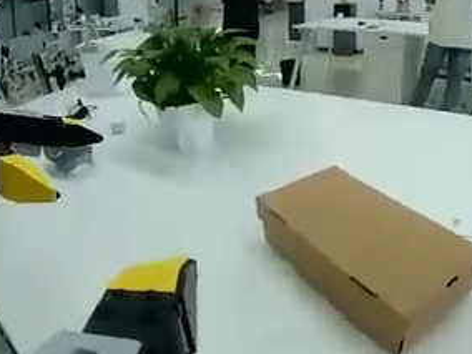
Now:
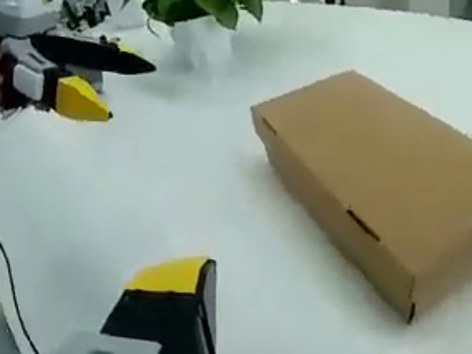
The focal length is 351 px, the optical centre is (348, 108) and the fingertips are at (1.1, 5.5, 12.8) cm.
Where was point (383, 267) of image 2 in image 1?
[375, 318]
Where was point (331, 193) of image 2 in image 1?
[336, 265]
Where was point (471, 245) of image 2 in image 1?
[440, 297]
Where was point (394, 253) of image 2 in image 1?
[389, 303]
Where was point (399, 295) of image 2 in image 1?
[389, 336]
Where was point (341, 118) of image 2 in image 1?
[333, 209]
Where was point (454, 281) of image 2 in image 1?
[429, 324]
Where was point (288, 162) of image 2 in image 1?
[293, 243]
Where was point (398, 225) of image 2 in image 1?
[389, 284]
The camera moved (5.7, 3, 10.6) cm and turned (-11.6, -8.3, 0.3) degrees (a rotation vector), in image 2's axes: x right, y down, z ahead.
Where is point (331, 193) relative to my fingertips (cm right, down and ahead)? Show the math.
Same point in image 1: (336, 265)
Lens distortion: noticeable, but triangulation still works here
Without the rotation = (336, 265) rotated by (11.6, 8.3, -0.3) degrees = (387, 186)
Shift in x = 387 - 331 = 56 px
Pixels from centre = 387 - 348 = 39 px
Depth = (focal length * move right - pixels from centre * move ahead) / shift = (351 * 5.7 - 39 * 10.6) / 56 = (2000.7 - 413.4) / 56 = 1587.3 / 56 = 28.3 cm
Right of the camera = (x - centre x) * depth / focal length = (331 - 348) * 28.3 / 351 = -1.4 cm
Down from the camera = (y - centre y) * depth / focal length = (193 - 108) * 28.3 / 351 = 6.9 cm
Offset = (right, down, depth) - fingertips = (-1.4, 6.9, 28.3) - (1.1, 5.5, 12.8) = (-2.5, 1.4, 15.5) cm
Is that point where the fingertips would close? no
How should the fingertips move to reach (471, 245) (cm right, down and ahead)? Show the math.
Same point in image 1: (440, 297)
Lens distortion: too large to triangulate
Estimated depth: about 24.9 cm
Right of the camera: about 9.6 cm
Down from the camera: about 10.8 cm
Offset = (right, down, depth) - fingertips = (9.6, 10.8, 24.9) - (1.1, 5.5, 12.8) = (8.5, 5.3, 12.1) cm
Is that point where the fingertips would close? no
